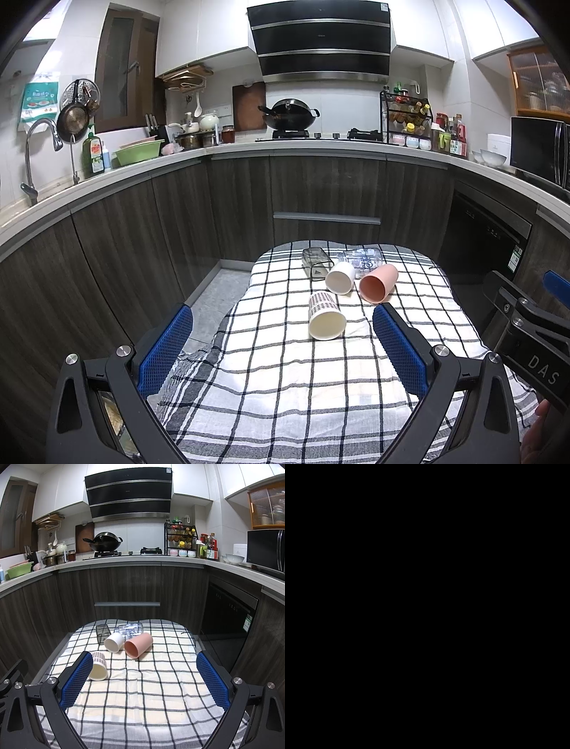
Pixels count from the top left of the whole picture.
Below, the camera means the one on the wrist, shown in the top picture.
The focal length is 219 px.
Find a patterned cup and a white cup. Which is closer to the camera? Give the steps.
Patterned cup: pixel (326, 316), depth: about 37.6 cm
White cup: pixel (340, 278), depth: about 50.1 cm
Depths: 37.6 < 50.1
Answer: patterned cup
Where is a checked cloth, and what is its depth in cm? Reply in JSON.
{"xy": [285, 392], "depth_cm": 29.5}
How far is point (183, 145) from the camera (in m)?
1.464
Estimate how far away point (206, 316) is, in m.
1.091
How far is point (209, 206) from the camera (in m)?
1.234
